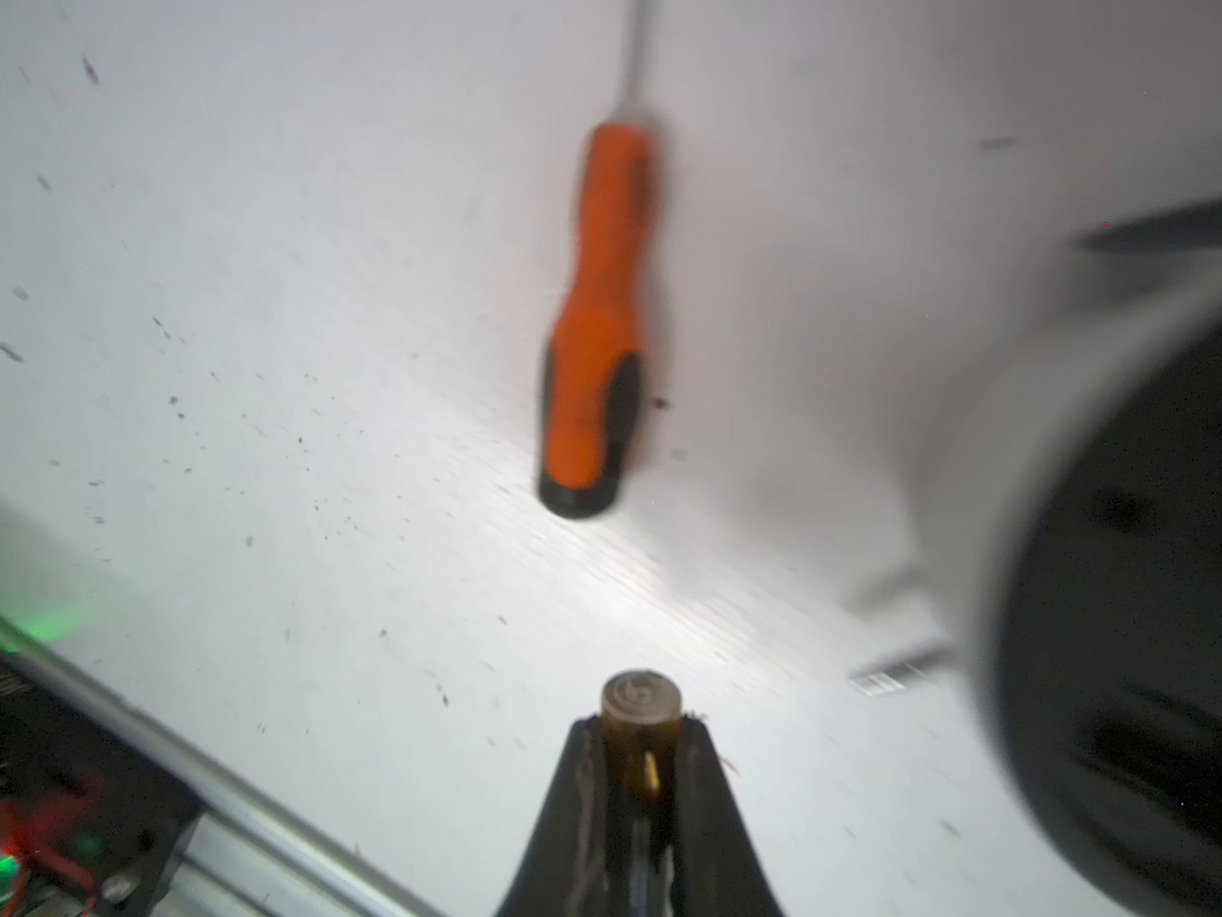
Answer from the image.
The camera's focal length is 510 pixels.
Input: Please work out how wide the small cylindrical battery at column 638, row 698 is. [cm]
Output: 1.1 centimeters.
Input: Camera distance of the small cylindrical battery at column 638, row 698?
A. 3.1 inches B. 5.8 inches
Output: A.
